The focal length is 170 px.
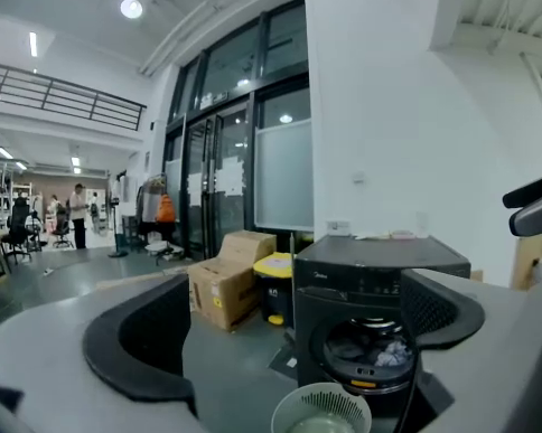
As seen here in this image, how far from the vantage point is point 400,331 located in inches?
28.96

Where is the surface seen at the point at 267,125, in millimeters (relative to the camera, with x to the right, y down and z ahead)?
(-78, -1172, 2021)

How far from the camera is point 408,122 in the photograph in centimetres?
90.0

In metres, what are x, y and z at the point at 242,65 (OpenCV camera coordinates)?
(-0.581, -2.501, 2.217)

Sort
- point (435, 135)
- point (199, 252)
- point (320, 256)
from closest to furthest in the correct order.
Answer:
1. point (320, 256)
2. point (435, 135)
3. point (199, 252)

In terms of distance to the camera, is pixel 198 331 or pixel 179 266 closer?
pixel 198 331

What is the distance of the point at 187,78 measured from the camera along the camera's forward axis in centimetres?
308.0

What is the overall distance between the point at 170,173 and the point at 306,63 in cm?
316.5

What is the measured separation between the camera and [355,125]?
112.4cm

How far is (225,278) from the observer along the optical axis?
1.282 m

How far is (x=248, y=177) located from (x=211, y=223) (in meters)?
0.980

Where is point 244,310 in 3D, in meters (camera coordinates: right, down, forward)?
(-0.239, 0.805, 1.402)

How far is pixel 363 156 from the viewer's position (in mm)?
1128

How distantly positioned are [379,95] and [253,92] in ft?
5.290

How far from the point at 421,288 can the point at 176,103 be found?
15.529 ft

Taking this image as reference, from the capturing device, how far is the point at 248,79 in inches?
84.78

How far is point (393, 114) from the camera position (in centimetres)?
94.8

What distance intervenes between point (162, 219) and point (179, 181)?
77.5cm

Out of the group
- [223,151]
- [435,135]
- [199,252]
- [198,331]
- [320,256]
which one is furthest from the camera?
[199,252]

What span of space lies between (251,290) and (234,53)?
12.405ft

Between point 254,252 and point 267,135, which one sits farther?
point 267,135

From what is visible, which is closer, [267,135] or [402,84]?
[402,84]

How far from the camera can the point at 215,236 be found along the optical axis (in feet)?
8.487
